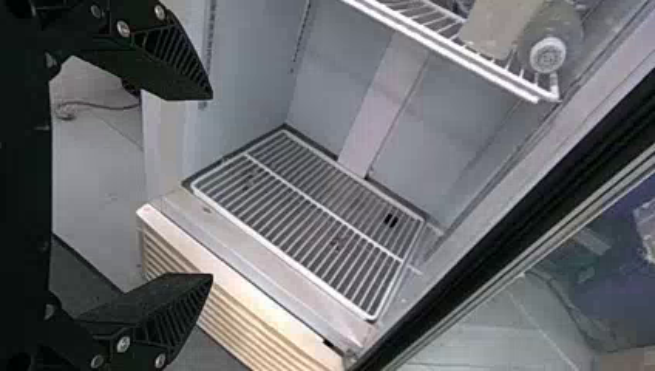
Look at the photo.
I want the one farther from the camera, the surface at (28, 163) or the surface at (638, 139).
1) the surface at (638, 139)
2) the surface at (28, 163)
1
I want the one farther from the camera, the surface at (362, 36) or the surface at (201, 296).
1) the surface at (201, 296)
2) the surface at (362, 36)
2
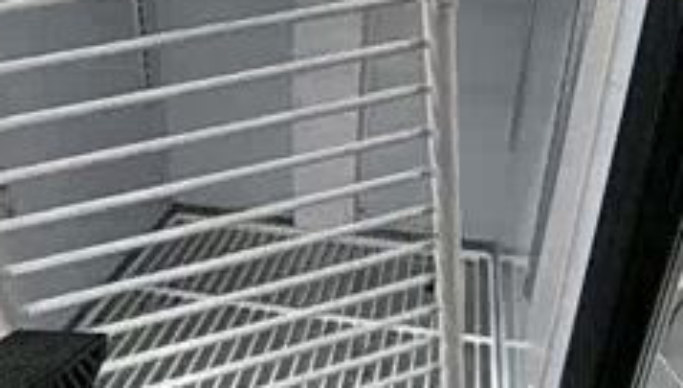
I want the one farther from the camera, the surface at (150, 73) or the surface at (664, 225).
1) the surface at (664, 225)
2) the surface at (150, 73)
2
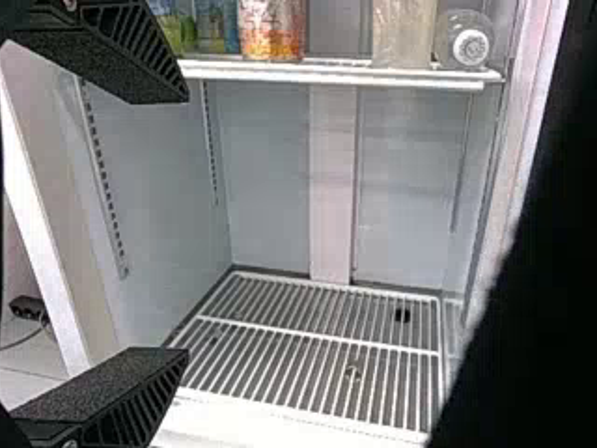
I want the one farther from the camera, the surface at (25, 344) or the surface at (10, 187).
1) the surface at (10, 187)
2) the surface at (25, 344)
2
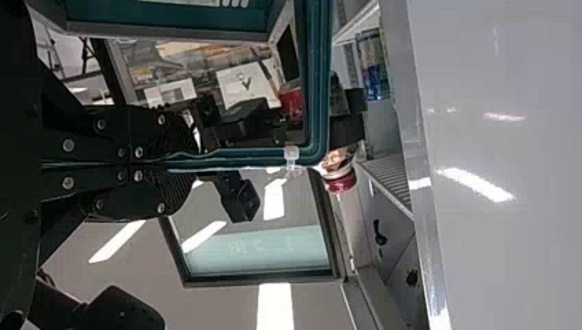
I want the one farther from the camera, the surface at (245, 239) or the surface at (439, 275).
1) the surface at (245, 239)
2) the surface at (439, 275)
1
